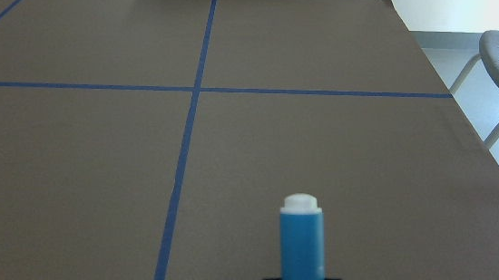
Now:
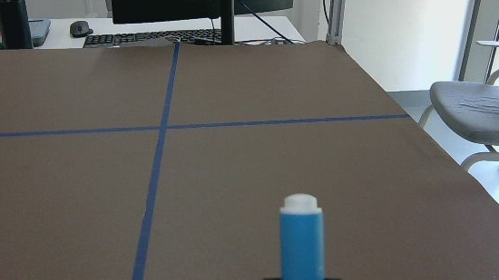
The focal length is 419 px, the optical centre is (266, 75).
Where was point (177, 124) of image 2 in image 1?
[210, 86]
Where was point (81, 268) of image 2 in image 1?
[111, 243]
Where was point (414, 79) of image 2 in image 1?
[465, 20]
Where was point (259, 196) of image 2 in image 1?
[285, 180]
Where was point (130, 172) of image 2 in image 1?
[161, 140]
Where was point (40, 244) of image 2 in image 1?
[75, 212]
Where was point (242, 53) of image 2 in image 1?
[284, 1]
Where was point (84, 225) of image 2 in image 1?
[116, 195]
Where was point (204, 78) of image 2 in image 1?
[241, 31]
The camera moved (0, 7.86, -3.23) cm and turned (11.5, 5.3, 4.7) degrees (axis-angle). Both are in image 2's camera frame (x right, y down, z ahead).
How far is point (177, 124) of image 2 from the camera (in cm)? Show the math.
Match in image 1: (210, 86)
Lens distortion: small
Corrected for the turn = (210, 86) rotated by (-11.5, -5.3, -4.7) degrees = (172, 179)
Disparity in y = 179 - 124 = 55 px
Pixels from centre = 179 - 75 = 104 px
Depth = (focal length · move down - pixels from centre · move ahead) / disparity = (419 · 7.86 - 104 · (-3.23)) / 55 = (3293.34 - (-335.92)) / 55 = 3629.26 / 55 = 66.0 cm
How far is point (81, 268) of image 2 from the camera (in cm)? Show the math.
Match in image 1: (111, 243)
Lens distortion: small
Corrected for the turn = (111, 243) rotated by (-11.5, -5.3, -4.7) degrees = (64, 377)
Disparity in y = 377 - 268 = 109 px
Pixels from centre = 377 - 75 = 302 px
Depth = (focal length · move down - pixels from centre · move ahead) / disparity = (419 · 7.86 - 302 · (-3.23)) / 109 = (3293.34 - (-975.46)) / 109 = 4268.8 / 109 = 39.2 cm
